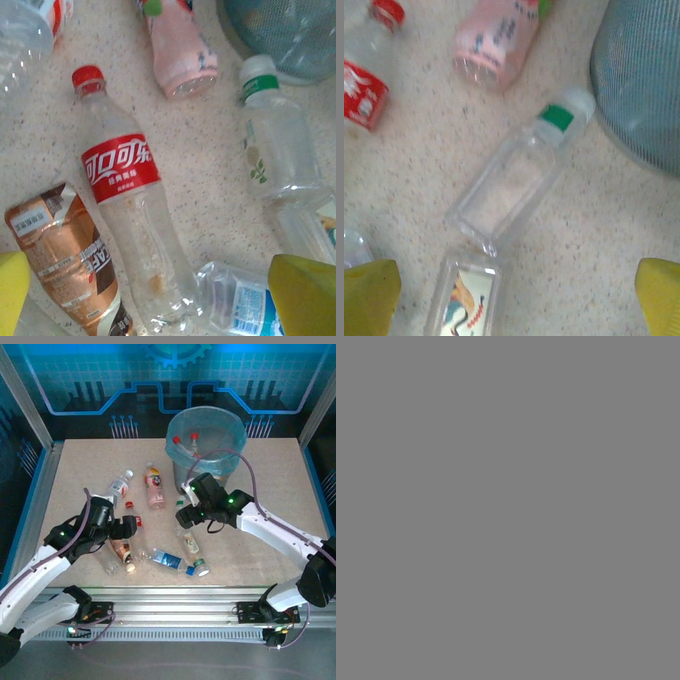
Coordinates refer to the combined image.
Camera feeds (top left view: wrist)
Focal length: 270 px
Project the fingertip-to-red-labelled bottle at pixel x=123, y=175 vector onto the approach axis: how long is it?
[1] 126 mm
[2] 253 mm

1

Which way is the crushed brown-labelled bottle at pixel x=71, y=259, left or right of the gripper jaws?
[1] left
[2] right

1

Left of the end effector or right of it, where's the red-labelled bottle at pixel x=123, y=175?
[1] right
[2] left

2

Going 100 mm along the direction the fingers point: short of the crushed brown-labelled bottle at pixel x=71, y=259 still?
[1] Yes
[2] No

2

